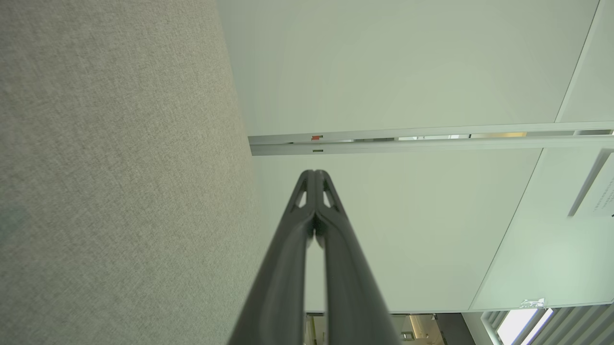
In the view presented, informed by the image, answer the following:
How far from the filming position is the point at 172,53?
222 mm

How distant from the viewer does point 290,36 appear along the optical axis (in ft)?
2.040

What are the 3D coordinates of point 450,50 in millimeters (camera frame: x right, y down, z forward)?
(384, -305, 613)

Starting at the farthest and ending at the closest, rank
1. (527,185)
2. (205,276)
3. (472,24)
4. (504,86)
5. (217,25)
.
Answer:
1. (527,185)
2. (504,86)
3. (472,24)
4. (217,25)
5. (205,276)

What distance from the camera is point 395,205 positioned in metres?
0.870

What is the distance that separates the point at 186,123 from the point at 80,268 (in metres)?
0.148

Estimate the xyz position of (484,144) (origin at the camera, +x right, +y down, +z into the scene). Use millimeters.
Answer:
(564, -61, 730)

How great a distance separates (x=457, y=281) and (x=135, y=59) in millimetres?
1364

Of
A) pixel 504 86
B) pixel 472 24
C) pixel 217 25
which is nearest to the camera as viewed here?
pixel 217 25

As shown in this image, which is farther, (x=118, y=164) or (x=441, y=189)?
(x=441, y=189)

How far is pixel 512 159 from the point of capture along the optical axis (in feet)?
2.468

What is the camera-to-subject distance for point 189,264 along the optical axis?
0.768ft

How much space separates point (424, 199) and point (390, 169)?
186 mm

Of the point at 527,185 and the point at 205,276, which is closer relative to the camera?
the point at 205,276

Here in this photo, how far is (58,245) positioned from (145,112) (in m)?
0.108

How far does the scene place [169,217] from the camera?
20.9 centimetres

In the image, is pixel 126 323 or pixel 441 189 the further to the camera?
pixel 441 189

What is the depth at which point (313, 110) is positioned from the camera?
2.349 feet

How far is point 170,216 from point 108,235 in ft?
0.191

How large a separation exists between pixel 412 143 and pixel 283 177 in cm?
44.5

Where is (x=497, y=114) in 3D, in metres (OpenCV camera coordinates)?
(0.572, -0.150, 0.686)

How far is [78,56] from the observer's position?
0.135 m

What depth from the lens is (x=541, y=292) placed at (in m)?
1.060
